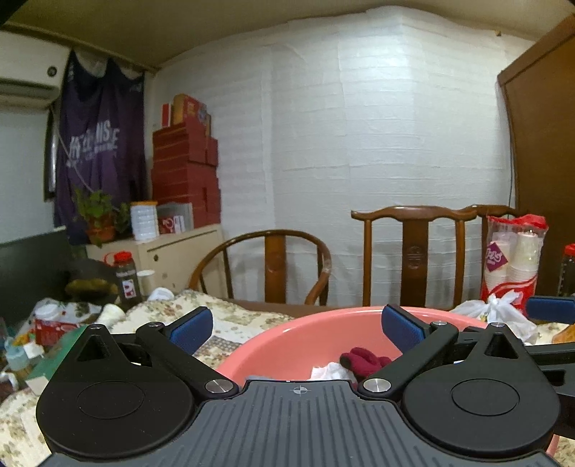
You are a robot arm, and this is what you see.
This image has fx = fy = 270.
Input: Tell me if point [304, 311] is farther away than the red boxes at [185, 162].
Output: No
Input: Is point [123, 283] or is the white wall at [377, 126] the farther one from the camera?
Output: The white wall at [377, 126]
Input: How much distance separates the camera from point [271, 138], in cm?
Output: 140.5 centimetres
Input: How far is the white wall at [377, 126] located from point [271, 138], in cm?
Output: 58.0 centimetres
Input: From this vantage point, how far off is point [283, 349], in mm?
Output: 333 millimetres
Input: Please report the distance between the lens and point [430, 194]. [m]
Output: 1.240 metres
